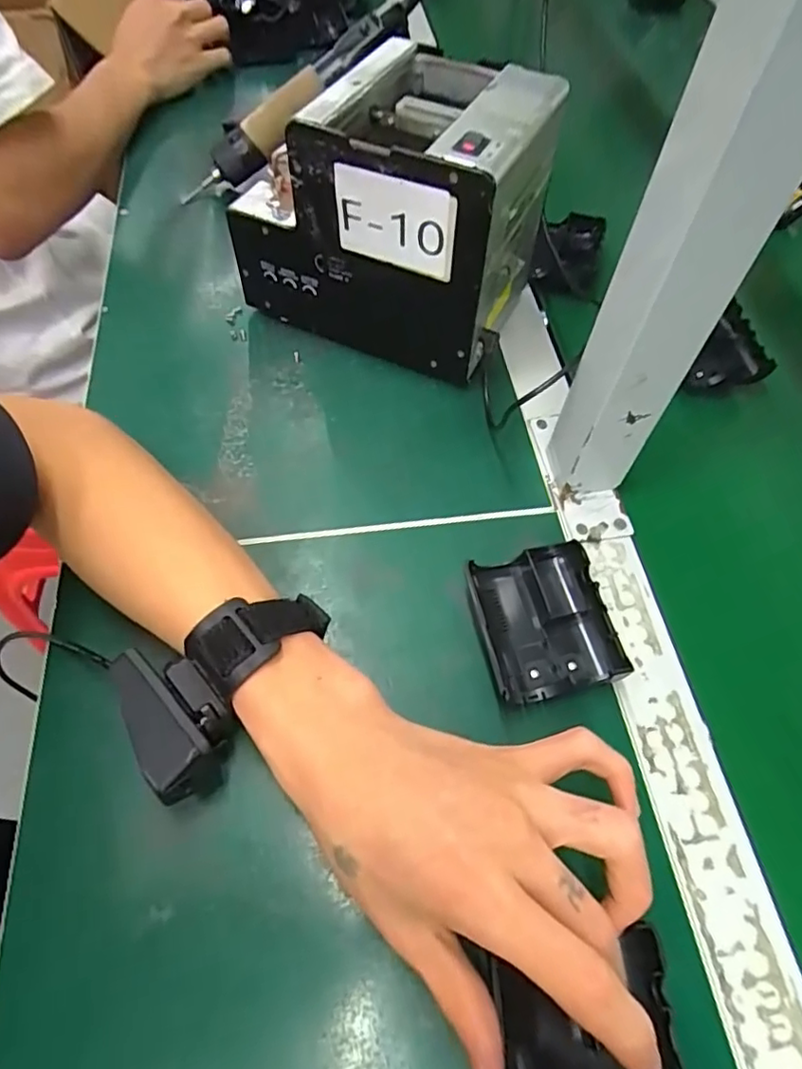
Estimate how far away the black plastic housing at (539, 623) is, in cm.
32.7
